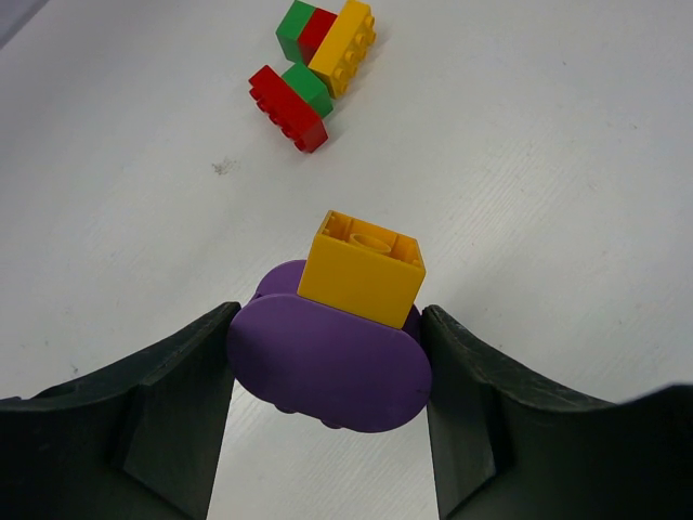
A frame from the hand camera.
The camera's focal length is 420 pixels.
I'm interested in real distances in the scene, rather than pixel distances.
Q: What is the distance between pixel (140, 216) and pixel (89, 206), measured point to point?
A: About 0.049 m.
Q: Find the distance between pixel (546, 139) and the camera.
A: Estimated at 0.302 m.
Q: For this image, determine the depth of pixel (140, 216).
A: I'd say 0.338 m.
